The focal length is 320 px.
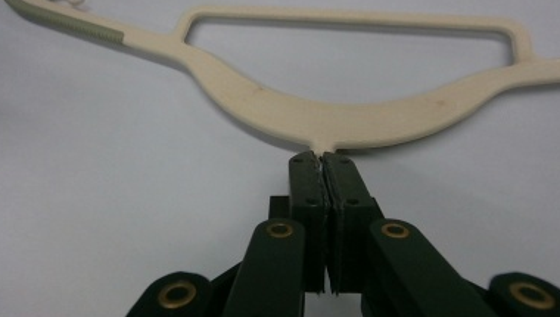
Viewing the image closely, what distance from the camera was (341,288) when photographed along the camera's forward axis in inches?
2.96

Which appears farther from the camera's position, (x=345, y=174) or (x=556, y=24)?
(x=556, y=24)

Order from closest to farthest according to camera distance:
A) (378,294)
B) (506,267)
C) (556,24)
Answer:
(378,294) → (506,267) → (556,24)

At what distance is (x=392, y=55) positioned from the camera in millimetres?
137

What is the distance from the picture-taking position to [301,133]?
103mm

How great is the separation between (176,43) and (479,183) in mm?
141

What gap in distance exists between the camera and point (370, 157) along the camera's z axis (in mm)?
100

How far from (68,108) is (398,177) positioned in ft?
0.473

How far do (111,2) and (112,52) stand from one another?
1.44 inches

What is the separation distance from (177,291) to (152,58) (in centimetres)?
12.7

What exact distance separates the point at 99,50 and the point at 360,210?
152mm

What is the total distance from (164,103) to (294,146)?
0.067m

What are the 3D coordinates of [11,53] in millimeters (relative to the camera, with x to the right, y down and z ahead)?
(-135, -53, 165)

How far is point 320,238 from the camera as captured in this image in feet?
0.244

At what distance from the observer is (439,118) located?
11.2cm

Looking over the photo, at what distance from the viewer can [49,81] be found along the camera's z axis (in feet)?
0.506

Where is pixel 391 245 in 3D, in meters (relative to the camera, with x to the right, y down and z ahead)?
(0.022, 0.017, 0.063)

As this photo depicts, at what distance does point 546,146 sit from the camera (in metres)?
0.112

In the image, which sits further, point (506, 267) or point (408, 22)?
point (408, 22)

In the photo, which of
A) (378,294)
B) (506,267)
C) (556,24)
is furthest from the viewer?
(556,24)

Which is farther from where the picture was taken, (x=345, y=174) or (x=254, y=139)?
(x=254, y=139)

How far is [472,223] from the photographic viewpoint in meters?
0.105

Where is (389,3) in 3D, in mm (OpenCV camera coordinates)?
(52, -74, 150)
